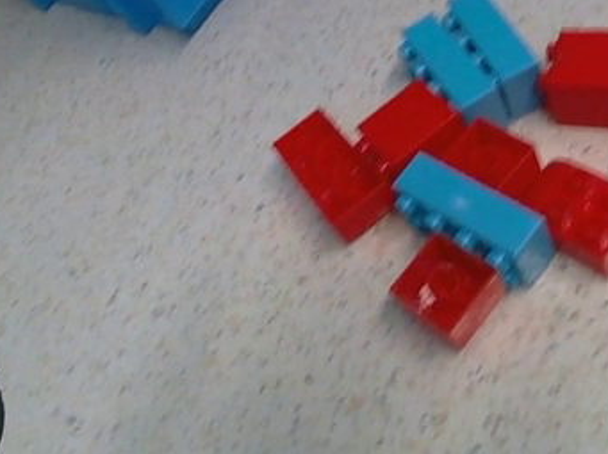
**Question:** Could you work out how the red lego @ [598, 216] must move to reach the blue brick @ [491, 225], in terms of the camera's left/right, up/down and forward/back?
**Answer:** 4.1 cm to the left, 0.4 cm down, 0.3 cm forward

**Question:** Which direction should the gripper move sideways to give the small square red plastic brick @ [448, 287] a wide berth?
**Answer:** Left

**Question:** Compared to the small square red plastic brick @ [448, 287], which way vertically is the red lego @ [598, 216] in the image, down or up?
**Answer:** Up

